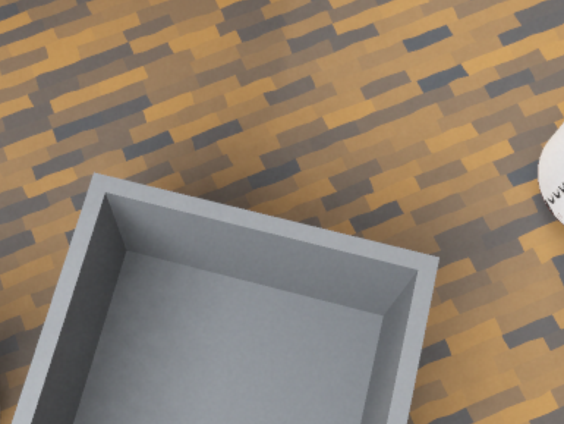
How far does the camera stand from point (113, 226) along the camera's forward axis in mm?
399

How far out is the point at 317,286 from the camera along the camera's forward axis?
421mm

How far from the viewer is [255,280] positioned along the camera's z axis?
1.439 feet

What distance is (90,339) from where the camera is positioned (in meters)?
0.407

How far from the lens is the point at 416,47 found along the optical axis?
49.3 centimetres

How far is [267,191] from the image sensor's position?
46.2cm

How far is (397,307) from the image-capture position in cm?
39.6

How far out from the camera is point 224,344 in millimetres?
432

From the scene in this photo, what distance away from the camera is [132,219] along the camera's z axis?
39.2 centimetres

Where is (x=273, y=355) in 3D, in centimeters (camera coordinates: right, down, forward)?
(-0.4, 6.8, 43.2)
